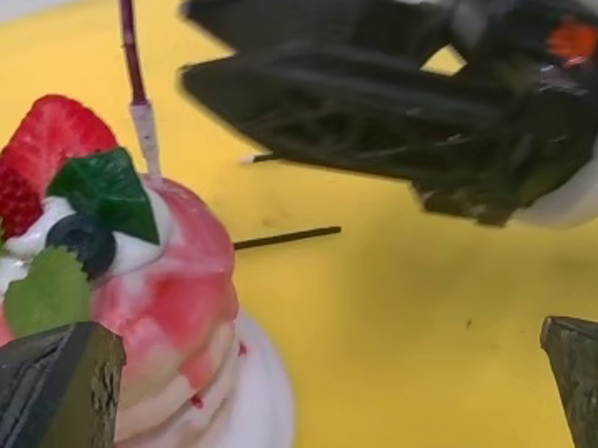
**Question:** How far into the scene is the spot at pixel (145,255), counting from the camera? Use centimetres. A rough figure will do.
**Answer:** The camera's distance to the spot at pixel (145,255) comes out to 15 centimetres.

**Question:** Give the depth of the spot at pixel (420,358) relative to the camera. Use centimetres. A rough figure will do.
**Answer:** From the viewpoint of this photo, the spot at pixel (420,358) is 23 centimetres away.

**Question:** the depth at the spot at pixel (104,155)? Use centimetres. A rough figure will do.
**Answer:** Seen from the camera, the spot at pixel (104,155) lies at a depth of 15 centimetres.

